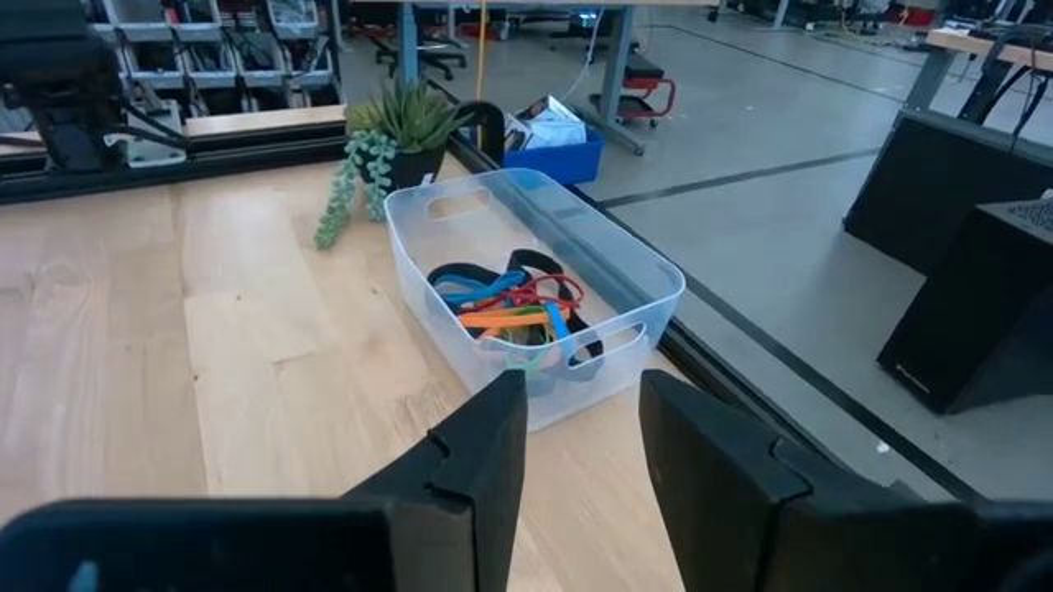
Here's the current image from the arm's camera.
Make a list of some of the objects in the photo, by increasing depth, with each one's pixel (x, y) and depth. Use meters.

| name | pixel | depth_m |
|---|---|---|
| clear plastic bin | [634, 291] | 0.395 |
| potted succulent plant | [398, 138] | 0.500 |
| black computer tower | [978, 331] | 1.368 |
| clear plastic bin | [155, 64] | 1.791 |
| clear plastic bin | [209, 64] | 1.869 |
| clear plastic bin | [259, 56] | 1.953 |
| black computer tower | [932, 168] | 1.973 |
| clear plastic bin | [308, 61] | 2.000 |
| clear plastic bin | [328, 94] | 2.092 |
| blue plastic bin | [576, 163] | 2.454 |
| red stool | [642, 74] | 3.059 |

